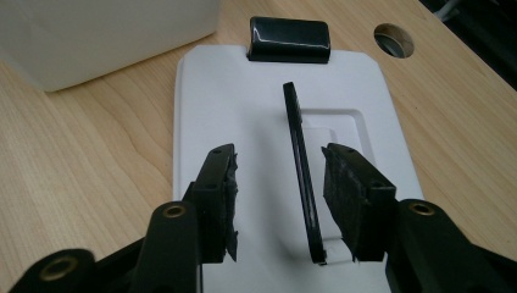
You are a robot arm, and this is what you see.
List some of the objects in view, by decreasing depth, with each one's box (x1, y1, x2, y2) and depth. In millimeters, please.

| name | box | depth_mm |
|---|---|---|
| thin black plastic strip | [248, 17, 330, 63] | 206 |
| white plastic board | [173, 45, 423, 293] | 194 |
| white plastic box | [0, 0, 219, 92] | 163 |
| thin black plastic strip | [283, 83, 326, 265] | 133 |

